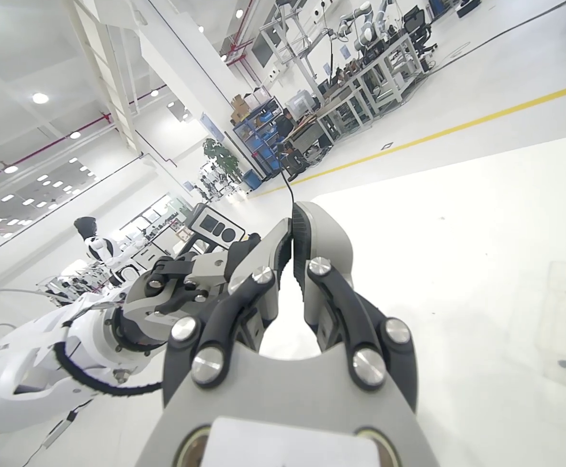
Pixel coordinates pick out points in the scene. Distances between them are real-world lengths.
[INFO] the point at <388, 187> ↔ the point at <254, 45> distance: 740 cm
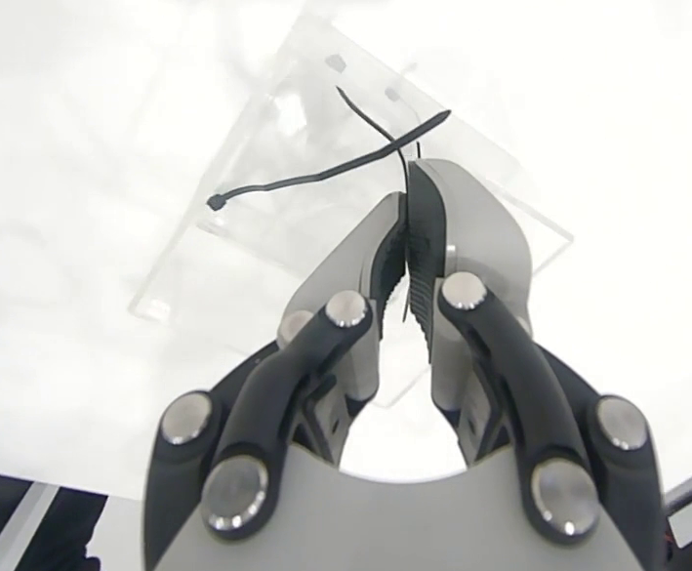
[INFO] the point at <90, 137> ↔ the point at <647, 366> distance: 27 cm
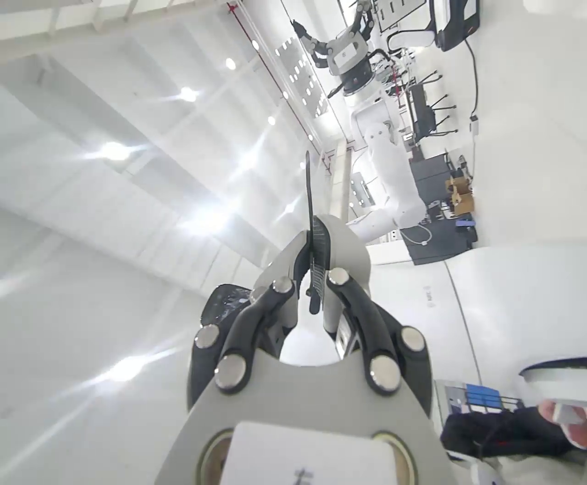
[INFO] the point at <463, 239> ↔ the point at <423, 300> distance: 516 cm
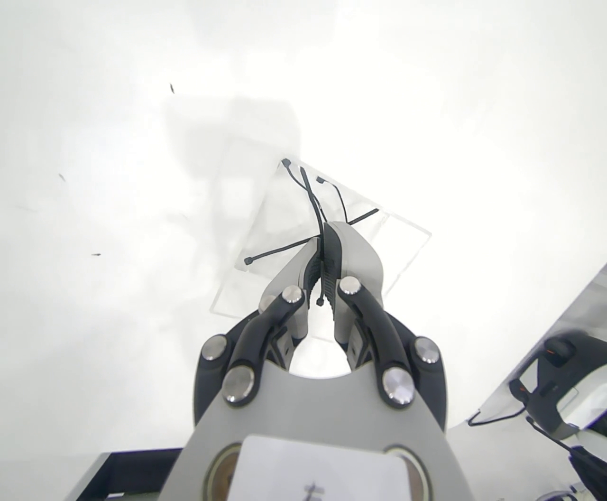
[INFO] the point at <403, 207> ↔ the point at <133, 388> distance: 27 cm
